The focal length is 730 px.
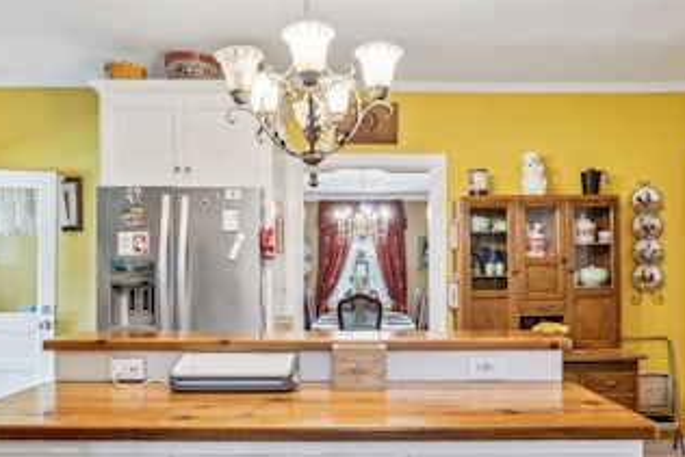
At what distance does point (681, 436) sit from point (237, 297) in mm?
3089

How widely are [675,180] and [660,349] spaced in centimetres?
115

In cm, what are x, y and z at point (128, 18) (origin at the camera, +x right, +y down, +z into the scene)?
(-106, -105, 384)

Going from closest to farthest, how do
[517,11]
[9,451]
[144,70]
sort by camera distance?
[9,451]
[517,11]
[144,70]

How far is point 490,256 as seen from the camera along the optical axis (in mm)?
4810

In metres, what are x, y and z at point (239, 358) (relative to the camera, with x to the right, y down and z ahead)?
(-0.32, 0.42, 2.33)

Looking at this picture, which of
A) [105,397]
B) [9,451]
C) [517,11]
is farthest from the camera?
[517,11]

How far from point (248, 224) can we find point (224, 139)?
52 cm

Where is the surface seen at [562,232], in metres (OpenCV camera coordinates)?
(1.44, 0.03, 4.67)

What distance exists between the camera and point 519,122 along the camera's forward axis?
495 cm

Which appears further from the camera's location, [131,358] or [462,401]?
[131,358]

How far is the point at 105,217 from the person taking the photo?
13.8ft

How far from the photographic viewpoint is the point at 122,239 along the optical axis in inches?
165

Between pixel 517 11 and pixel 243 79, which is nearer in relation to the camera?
pixel 243 79

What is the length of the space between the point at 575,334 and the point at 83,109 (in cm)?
356

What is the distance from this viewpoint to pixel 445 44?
4133 mm

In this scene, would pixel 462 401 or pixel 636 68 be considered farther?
pixel 636 68

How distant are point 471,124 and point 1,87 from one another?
313 centimetres

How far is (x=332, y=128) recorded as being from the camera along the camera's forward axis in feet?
9.05

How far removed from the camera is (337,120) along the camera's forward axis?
8.80ft

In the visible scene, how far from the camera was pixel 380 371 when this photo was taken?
7.52 ft

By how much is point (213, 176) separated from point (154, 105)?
0.53 m

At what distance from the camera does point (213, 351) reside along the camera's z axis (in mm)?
2414
